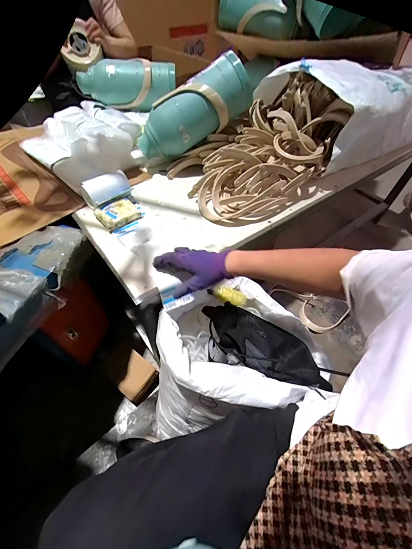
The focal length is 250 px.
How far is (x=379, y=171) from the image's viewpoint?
104.7cm

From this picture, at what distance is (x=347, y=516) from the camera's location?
19.8cm

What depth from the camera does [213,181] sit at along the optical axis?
0.720 m

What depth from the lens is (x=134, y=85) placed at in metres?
0.885

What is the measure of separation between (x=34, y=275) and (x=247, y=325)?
0.499 meters

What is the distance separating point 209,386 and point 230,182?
58.3cm

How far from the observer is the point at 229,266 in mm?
487

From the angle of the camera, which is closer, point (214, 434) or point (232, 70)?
point (214, 434)

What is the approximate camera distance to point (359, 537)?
0.187m

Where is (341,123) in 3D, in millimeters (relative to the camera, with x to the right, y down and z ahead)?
(398, -444, 725)

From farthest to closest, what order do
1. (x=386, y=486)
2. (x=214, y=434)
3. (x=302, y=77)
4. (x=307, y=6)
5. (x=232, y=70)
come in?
(x=307, y=6) → (x=302, y=77) → (x=232, y=70) → (x=214, y=434) → (x=386, y=486)

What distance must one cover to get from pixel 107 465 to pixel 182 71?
5.887 feet

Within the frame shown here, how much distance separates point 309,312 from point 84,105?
1.206 meters

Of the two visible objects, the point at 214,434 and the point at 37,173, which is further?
the point at 37,173

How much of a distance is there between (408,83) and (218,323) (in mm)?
837

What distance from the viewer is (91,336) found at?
832 millimetres

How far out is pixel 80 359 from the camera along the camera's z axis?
2.539ft

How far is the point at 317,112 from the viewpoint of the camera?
87.2cm

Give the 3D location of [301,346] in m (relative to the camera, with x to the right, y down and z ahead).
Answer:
(0.219, 0.165, 0.563)

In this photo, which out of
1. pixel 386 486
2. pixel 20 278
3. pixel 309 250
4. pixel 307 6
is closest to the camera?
pixel 386 486

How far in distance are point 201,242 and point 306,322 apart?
25.04 inches

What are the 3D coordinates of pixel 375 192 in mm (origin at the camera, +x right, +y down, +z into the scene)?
(1129, -547, 1646)

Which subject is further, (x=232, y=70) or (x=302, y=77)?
(x=302, y=77)
